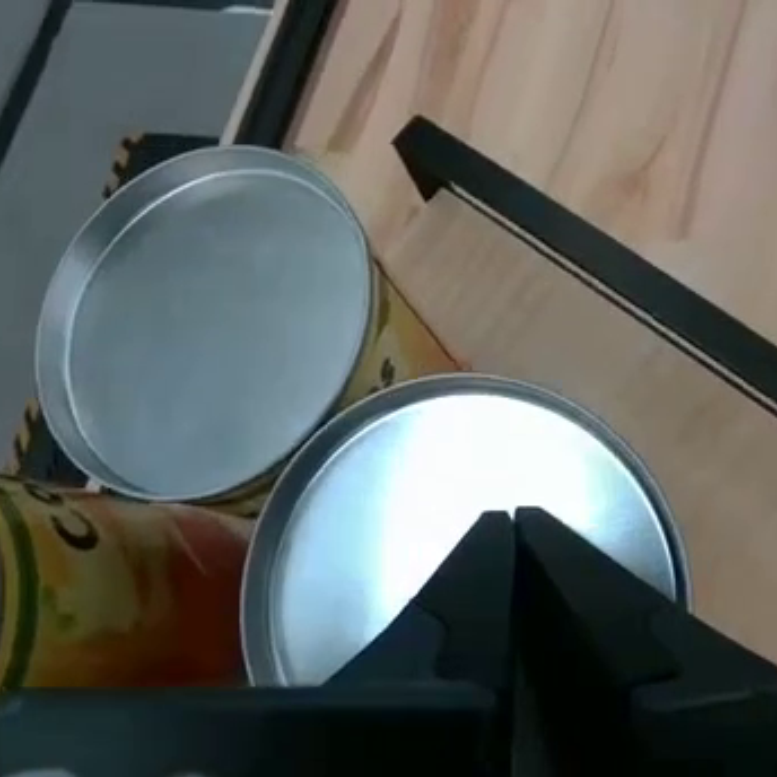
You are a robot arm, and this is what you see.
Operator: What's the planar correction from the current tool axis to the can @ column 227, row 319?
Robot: Left by 4.9 centimeters / up by 2.7 centimeters
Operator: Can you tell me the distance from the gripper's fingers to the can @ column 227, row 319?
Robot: Approximately 6.4 centimeters
